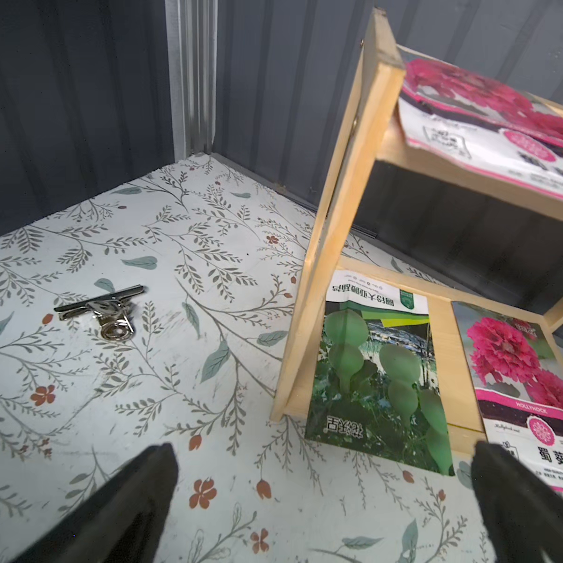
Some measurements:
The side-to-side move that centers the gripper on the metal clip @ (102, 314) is 171 mm left.
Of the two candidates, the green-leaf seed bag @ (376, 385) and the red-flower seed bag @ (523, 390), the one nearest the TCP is the green-leaf seed bag.
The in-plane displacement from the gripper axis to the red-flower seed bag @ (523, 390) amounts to 193 mm right and 133 mm down.
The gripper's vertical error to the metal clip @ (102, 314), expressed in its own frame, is 47 mm down.
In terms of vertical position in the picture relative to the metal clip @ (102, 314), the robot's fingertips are further down.
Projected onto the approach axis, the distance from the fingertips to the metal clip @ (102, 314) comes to 149 mm.
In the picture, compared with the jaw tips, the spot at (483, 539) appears lower.
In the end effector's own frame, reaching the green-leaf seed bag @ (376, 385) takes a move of 47 mm right, 101 mm down and 133 mm forward.
